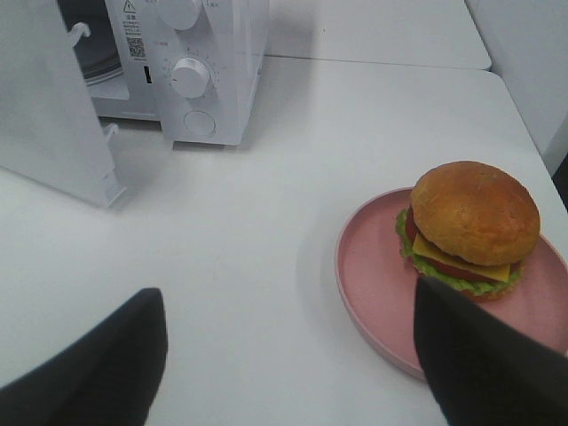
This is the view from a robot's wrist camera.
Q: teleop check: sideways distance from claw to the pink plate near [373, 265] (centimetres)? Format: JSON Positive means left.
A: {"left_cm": -9}
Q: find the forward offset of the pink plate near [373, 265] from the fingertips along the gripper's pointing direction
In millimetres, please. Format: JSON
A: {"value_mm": 277}
